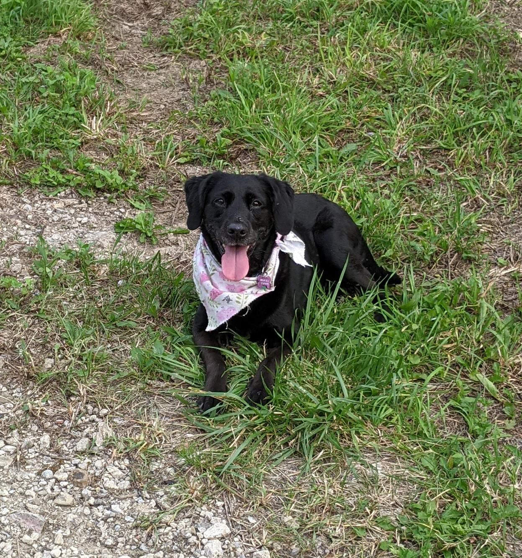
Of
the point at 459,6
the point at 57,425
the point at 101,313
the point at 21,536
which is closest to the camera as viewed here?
the point at 21,536

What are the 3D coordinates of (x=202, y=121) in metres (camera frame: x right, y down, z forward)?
(-0.43, -1.18, 5.42)

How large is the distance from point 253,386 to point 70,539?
110 cm

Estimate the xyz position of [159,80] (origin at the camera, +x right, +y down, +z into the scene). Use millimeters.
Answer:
(-816, -1604, 5848)

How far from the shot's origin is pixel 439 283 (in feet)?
14.1

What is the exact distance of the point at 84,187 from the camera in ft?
16.2

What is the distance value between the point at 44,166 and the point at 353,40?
2648 mm

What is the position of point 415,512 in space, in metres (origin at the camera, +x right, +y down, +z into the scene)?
(0.64, 0.97, 3.01)

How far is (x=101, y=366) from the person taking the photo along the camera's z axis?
12.1 ft

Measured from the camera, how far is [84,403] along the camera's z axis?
3.50m

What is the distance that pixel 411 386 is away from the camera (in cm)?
358

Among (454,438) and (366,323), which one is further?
(366,323)

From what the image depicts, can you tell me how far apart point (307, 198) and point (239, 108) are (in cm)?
122

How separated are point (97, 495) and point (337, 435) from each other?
1.08 m

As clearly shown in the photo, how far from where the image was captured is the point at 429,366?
3797 mm

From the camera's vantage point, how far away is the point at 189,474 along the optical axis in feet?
10.4

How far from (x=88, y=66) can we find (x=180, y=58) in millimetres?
743

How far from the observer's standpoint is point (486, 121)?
523 cm

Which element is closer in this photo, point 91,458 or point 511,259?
point 91,458

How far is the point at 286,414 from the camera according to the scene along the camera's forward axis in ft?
10.9

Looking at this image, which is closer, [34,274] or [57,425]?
[57,425]

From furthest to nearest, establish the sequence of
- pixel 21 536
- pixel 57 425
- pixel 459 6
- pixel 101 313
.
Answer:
pixel 459 6 > pixel 101 313 > pixel 57 425 > pixel 21 536

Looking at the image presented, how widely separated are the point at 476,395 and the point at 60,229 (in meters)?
2.74
